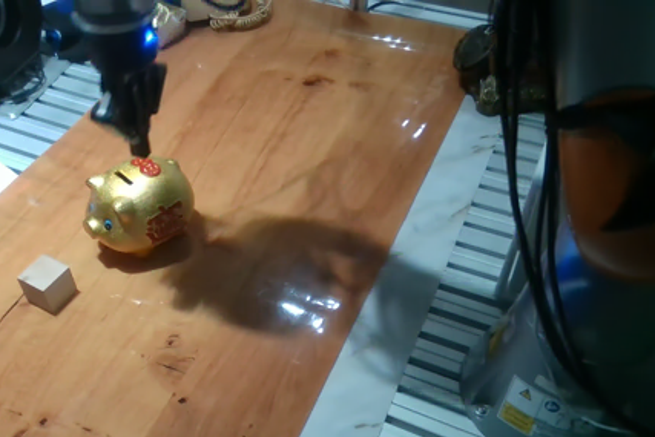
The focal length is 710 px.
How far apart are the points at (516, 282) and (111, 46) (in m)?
0.48
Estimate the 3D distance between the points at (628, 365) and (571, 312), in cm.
6.9
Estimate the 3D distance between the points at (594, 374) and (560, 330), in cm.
5.2
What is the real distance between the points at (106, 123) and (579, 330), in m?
0.53
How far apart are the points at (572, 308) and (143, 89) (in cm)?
50.6
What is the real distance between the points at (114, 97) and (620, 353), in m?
0.56
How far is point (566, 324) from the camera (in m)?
0.66
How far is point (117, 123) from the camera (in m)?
0.77
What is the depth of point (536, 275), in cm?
69.8
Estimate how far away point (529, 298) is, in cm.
69.6
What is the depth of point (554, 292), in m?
0.68
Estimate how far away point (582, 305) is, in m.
0.66
